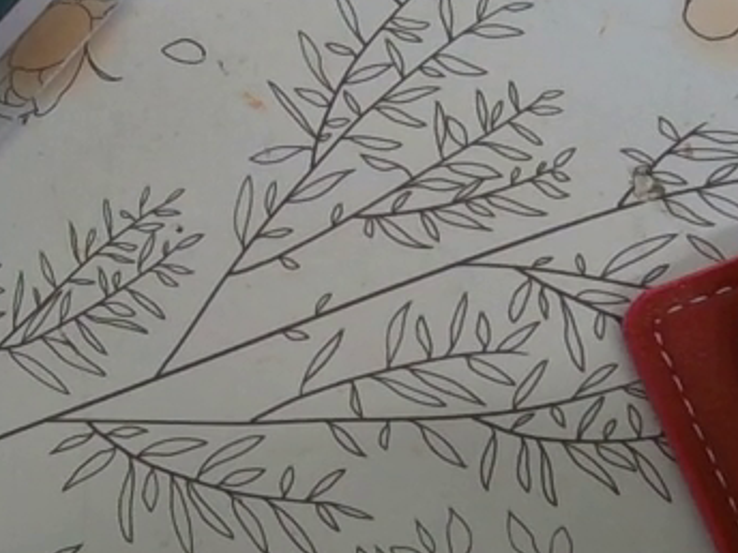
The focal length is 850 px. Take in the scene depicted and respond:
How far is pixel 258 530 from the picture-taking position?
10.4 centimetres

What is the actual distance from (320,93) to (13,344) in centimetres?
5.4

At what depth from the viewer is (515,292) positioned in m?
0.11

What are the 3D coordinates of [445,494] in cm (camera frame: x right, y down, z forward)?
(0.9, 2.7, 10.4)

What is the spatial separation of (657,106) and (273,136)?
4.9 cm

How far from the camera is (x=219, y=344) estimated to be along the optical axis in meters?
0.11

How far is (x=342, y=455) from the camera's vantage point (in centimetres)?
10.5

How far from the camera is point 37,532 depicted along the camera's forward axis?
0.11 meters

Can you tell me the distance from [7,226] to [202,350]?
33 millimetres

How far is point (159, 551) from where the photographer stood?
0.343ft

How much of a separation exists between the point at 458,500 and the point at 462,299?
25 millimetres

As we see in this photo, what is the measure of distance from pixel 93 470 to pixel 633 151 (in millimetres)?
81

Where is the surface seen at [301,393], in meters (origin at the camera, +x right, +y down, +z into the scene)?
(-0.009, 0.015, 0.107)

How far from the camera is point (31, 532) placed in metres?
0.11

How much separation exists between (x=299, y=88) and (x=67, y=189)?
3.5 cm

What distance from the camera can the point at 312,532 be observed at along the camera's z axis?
0.10 meters

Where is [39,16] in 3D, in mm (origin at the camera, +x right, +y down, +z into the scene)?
(-47, -37, 117)

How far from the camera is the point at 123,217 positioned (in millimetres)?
113
